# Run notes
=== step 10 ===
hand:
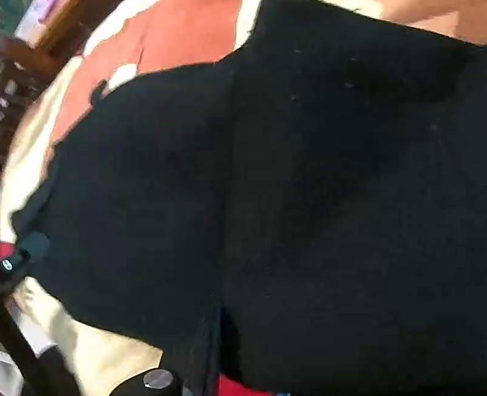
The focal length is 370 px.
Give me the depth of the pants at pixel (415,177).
8.3 cm
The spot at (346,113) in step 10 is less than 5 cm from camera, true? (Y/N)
N
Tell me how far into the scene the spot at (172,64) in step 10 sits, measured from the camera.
22.3 cm
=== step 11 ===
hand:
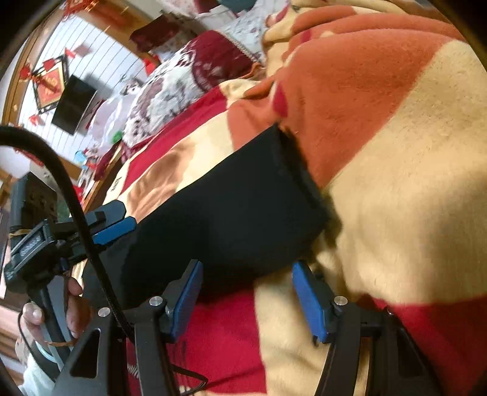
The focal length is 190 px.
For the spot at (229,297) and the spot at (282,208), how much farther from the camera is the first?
3.2 cm
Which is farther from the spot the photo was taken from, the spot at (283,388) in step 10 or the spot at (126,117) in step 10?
the spot at (126,117) in step 10
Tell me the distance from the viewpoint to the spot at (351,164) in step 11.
9.0 cm
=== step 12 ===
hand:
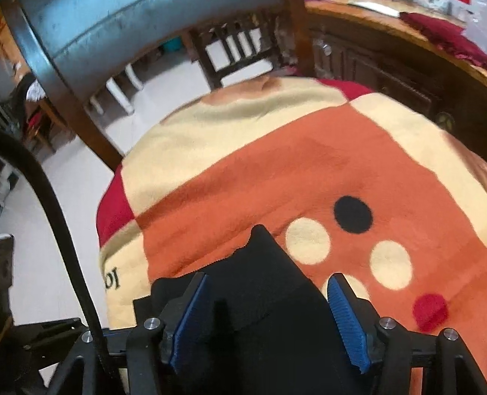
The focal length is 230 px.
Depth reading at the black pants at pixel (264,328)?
11.0 cm
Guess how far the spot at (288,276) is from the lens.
12.3 cm
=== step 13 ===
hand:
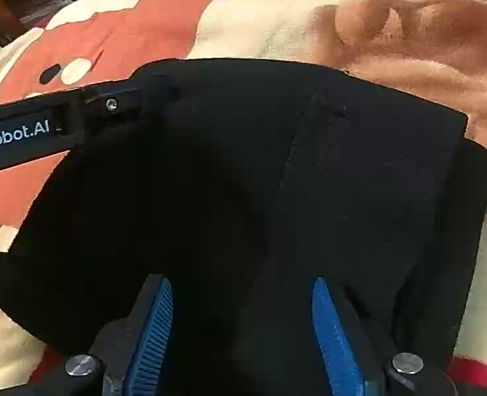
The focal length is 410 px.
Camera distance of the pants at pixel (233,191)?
14.5 cm
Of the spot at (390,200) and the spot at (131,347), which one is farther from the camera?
the spot at (390,200)
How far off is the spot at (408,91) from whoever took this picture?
19.7 cm
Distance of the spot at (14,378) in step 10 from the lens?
151.5 cm
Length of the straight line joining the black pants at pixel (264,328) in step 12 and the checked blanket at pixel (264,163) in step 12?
13.5 cm
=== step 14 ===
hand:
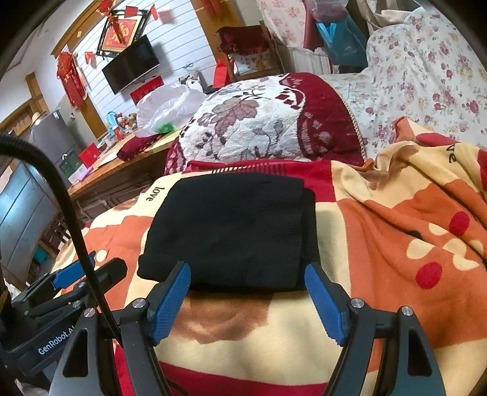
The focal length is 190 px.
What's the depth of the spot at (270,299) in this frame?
19.0 cm
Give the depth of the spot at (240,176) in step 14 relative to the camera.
22.1 cm
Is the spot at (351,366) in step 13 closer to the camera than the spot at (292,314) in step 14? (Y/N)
Y
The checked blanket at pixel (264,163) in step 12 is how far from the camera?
20.1 cm
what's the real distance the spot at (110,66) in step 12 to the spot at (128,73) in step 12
174.0 cm
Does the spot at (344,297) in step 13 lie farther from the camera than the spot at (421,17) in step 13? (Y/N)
N
